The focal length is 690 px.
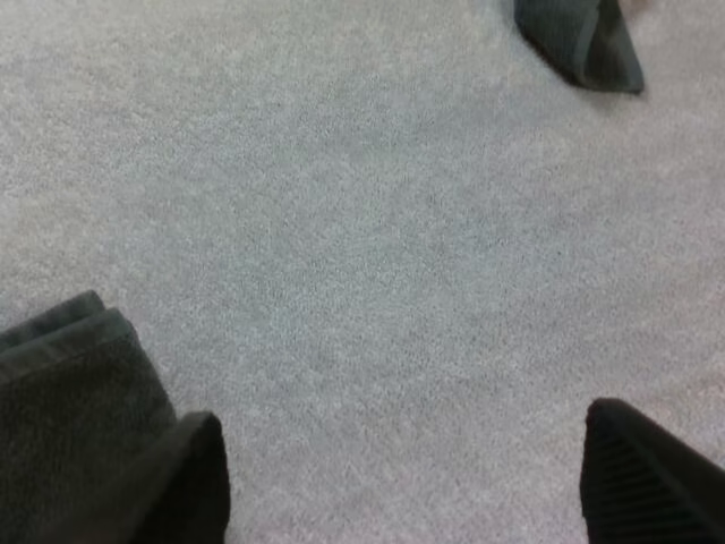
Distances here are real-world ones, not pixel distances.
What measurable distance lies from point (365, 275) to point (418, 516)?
5.34 inches

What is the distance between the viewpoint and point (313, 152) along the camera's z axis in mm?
422

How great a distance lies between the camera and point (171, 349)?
36.2 centimetres

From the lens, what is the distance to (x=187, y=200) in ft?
1.285

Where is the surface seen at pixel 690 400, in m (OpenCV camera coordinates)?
(0.193, 0.072, 0.429)

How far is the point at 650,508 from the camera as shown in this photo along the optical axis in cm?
8.2

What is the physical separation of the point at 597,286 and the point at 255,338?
21.8 centimetres

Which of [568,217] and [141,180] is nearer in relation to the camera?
[141,180]

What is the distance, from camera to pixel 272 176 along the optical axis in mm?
410

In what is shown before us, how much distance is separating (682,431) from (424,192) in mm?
213

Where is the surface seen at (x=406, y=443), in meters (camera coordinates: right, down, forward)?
(0.016, 0.087, 0.376)

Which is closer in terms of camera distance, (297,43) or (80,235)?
(80,235)

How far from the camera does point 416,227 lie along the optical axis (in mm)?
422

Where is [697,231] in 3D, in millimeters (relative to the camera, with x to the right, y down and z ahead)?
(219, -36, 475)

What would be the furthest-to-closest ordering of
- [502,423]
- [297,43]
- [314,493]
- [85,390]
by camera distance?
1. [297,43]
2. [502,423]
3. [314,493]
4. [85,390]

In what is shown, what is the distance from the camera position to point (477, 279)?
1.379ft

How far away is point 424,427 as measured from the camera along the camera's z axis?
1.250 feet

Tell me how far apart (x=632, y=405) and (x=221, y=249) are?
0.259 metres

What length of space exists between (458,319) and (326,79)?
0.571 feet

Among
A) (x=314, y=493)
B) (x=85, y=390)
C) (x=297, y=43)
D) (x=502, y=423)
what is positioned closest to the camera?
(x=85, y=390)

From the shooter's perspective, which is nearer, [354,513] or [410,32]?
[354,513]

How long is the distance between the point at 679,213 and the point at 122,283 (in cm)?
36.2

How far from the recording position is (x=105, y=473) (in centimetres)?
30.2
